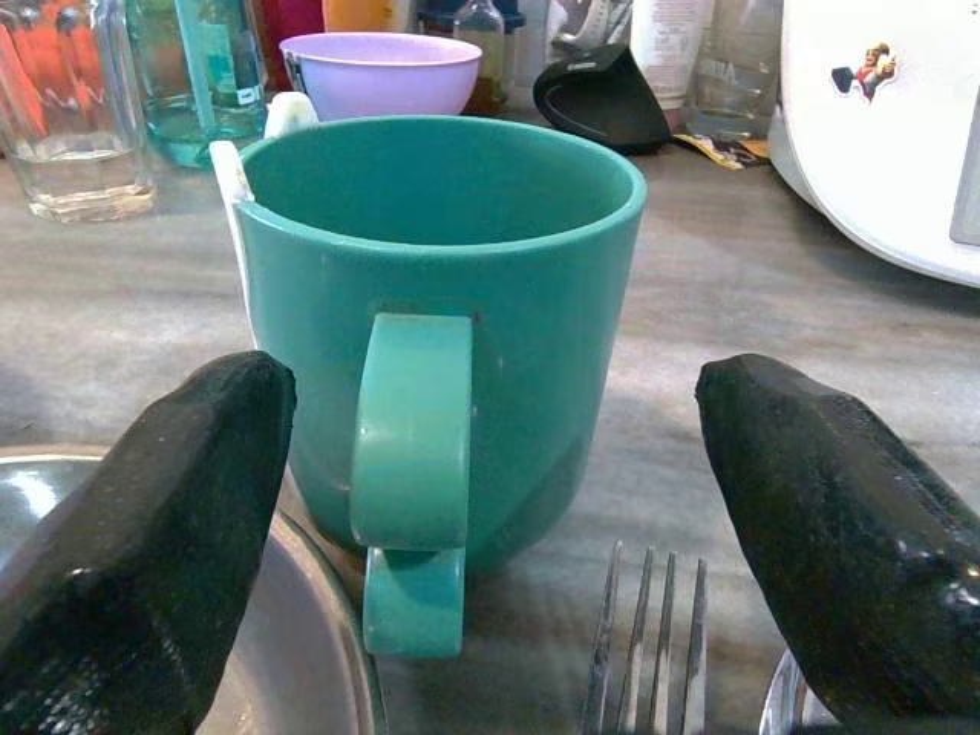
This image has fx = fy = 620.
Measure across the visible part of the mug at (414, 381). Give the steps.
True size ≈ 7.1 cm
Endpoints: (262, 348), (594, 420)
Size in pixels = √((594 - 262)² + (420 - 348)²) = 340 px
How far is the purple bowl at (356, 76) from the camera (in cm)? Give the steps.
True size ≈ 12.2 cm
Endpoints: (291, 76), (475, 76)
Size in pixels = 475 - 291 = 184 px
Depth = focal length × true size / size in pixels = 620 × 12.2 / 184 = 41.1 cm
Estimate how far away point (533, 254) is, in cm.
9.7
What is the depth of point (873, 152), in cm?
27.6
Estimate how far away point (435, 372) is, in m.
0.09
